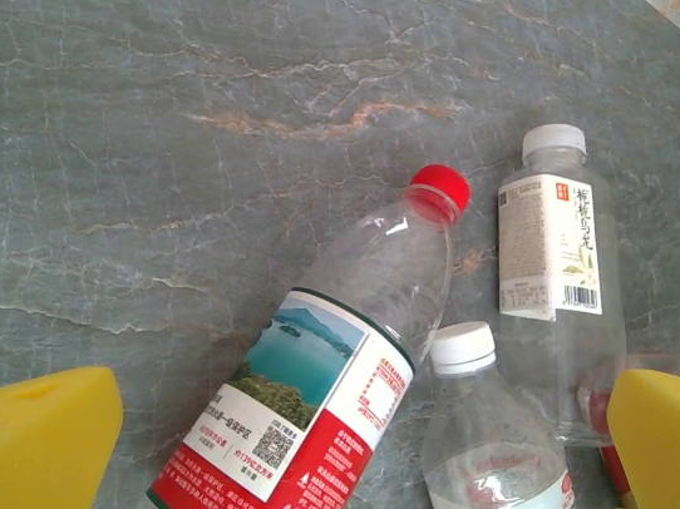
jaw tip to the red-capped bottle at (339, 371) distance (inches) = 4
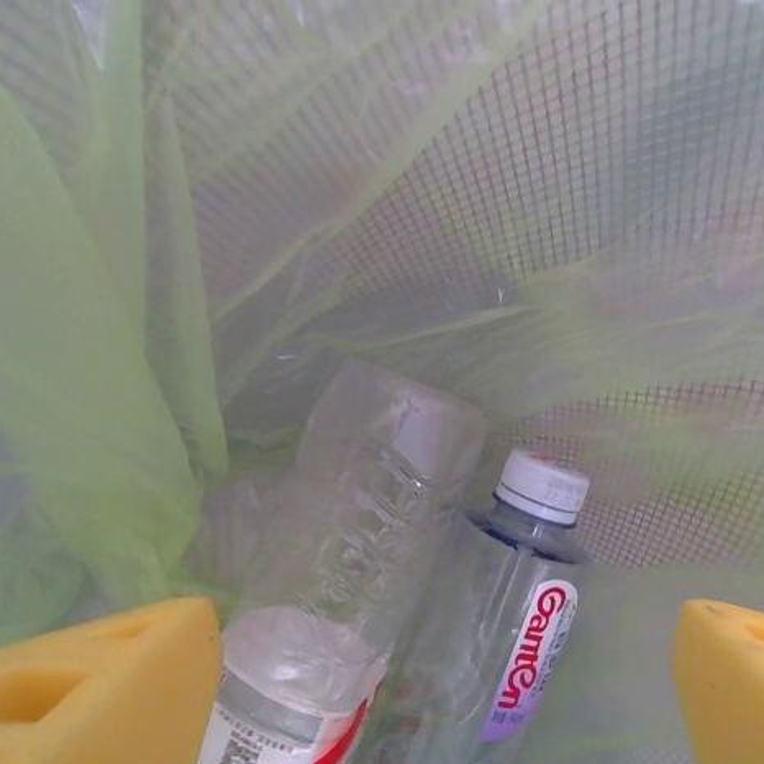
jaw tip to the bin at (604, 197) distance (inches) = 4
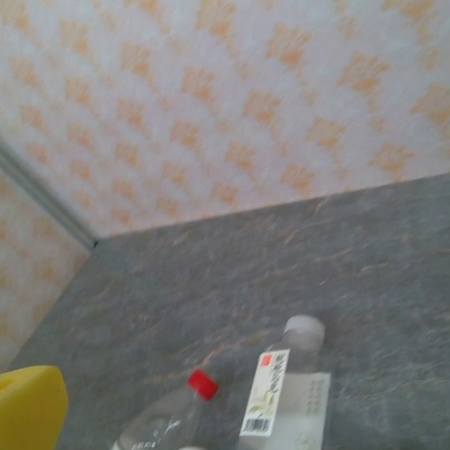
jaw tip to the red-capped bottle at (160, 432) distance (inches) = 13
